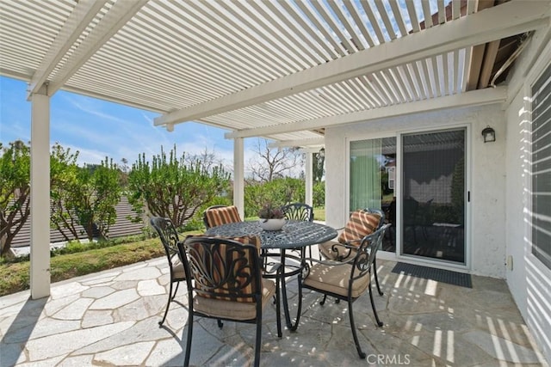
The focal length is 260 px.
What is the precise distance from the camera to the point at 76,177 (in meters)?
5.27

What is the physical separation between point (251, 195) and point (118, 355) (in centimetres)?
763

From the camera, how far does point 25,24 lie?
219 cm

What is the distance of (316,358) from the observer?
2.11 meters

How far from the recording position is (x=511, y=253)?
3.33m

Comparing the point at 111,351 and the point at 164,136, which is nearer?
the point at 111,351

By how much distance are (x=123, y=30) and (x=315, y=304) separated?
3.37m

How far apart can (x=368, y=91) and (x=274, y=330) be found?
321 centimetres

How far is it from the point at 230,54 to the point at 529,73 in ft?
9.49

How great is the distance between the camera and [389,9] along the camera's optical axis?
75.8 inches

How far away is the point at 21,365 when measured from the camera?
80.0 inches

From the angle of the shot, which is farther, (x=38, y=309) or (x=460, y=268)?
(x=460, y=268)

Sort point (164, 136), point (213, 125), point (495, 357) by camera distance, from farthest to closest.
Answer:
point (164, 136) → point (213, 125) → point (495, 357)

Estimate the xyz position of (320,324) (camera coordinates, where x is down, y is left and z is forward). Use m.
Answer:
(1.41, -0.45, 2.60)

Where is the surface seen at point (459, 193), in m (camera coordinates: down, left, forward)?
(0.16, -2.91, 4.12)

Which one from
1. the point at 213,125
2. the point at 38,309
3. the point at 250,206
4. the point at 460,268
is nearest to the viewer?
the point at 38,309

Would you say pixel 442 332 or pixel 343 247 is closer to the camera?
pixel 442 332

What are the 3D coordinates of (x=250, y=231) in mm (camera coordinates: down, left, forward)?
(553, 291, 2979)

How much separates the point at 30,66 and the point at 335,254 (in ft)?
13.8

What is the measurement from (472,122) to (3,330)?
20.4 ft

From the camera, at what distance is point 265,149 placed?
1459cm

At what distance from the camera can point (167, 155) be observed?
6.39 m

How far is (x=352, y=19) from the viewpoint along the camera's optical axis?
6.68 ft
